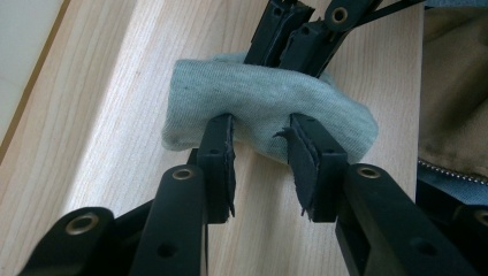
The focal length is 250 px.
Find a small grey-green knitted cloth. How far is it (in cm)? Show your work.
Location: (219, 86)
Opposite edges: (170, 97), (374, 120)
Apparent size = √((374 − 170)² + (120 − 97)²) = 205 px
True size ≈ 7.0 cm
Distance from the camera = focal length × true size ÷ apparent size = 250 × 7.0 ÷ 205 = 8.5 cm
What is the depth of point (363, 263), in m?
0.061
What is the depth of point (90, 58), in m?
0.148
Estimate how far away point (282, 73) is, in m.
0.083
